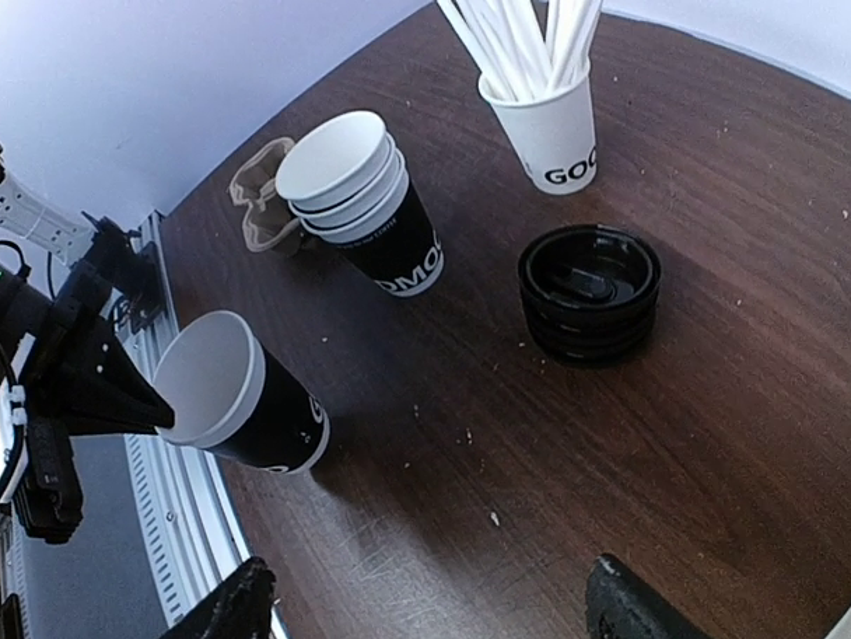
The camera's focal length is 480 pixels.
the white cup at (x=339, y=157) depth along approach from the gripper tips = 25.9cm.
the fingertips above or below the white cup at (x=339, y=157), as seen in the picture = Below.
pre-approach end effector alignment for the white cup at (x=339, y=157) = Left: 5.8cm and up: 7.4cm.
